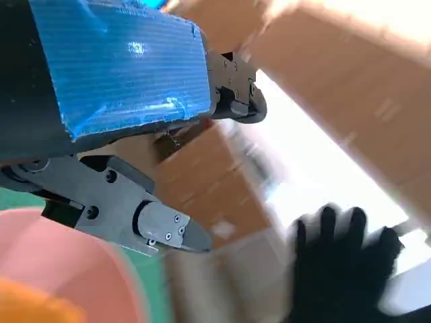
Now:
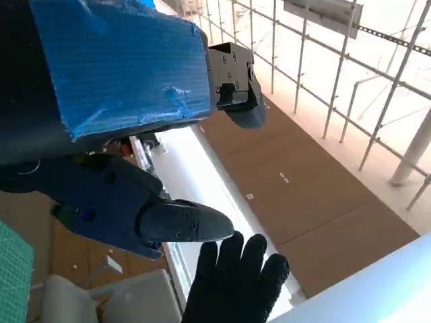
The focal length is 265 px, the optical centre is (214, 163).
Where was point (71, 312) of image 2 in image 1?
[193, 274]
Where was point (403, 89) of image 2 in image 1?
out of view
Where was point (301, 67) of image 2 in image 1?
out of view
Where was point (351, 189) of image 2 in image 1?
out of view
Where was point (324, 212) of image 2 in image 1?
out of view
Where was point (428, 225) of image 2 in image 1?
out of view
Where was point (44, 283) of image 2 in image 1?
[166, 252]
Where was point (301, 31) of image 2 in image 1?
out of view
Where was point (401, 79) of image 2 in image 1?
out of view
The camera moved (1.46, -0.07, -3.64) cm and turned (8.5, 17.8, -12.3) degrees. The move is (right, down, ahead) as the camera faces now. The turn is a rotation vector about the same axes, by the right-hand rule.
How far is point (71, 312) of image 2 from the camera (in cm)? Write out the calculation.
In image 1: (193, 274)
Lens distortion: small
Without the rotation = (193, 274) rotated by (-8.5, -17.8, 12.3) degrees = (67, 319)
Shift in y = 319 - 312 = 7 px, too small to triangulate
Depth by eye ≈ 108.6 cm
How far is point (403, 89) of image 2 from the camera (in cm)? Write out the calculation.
In image 1: out of view, so can't triangulate
Depth by eye ≈ 232.8 cm
